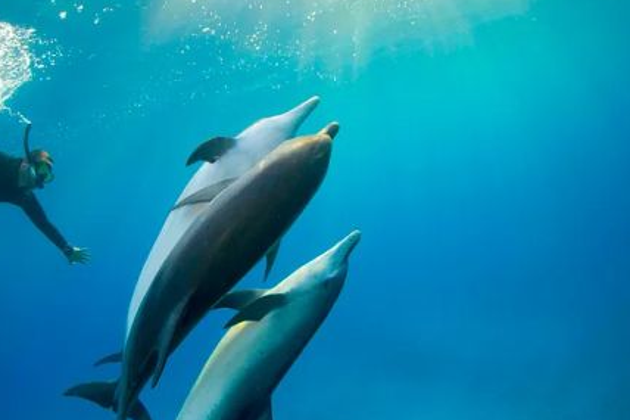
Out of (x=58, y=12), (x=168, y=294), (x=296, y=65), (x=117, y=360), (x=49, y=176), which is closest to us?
(x=168, y=294)

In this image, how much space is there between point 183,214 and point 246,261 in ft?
2.28

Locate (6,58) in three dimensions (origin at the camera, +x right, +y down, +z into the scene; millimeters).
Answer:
(-9613, -4740, 17859)

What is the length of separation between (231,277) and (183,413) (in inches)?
44.7

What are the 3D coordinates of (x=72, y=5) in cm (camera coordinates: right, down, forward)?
(-717, -604, 1728)

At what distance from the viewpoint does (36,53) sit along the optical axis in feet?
61.5

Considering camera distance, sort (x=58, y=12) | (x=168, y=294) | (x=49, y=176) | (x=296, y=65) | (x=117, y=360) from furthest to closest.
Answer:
1. (x=296, y=65)
2. (x=58, y=12)
3. (x=49, y=176)
4. (x=117, y=360)
5. (x=168, y=294)

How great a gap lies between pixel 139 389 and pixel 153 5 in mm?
19137

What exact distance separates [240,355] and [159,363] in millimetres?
805

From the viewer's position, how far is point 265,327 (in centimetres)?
333

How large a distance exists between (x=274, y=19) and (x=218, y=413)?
76.5 feet

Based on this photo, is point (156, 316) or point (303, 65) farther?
point (303, 65)

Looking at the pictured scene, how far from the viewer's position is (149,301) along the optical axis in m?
2.61

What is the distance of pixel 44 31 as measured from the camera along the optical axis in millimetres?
17771

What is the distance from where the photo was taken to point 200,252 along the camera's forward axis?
8.40ft

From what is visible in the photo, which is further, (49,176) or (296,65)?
(296,65)

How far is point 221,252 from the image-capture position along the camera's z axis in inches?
101

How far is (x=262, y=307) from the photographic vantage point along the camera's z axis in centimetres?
317

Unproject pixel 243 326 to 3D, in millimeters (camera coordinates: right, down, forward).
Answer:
(-420, 683, 3404)

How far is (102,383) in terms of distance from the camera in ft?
11.1

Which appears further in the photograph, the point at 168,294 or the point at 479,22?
the point at 479,22

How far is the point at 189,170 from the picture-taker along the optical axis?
2008 inches

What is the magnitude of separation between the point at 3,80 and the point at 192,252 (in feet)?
64.9
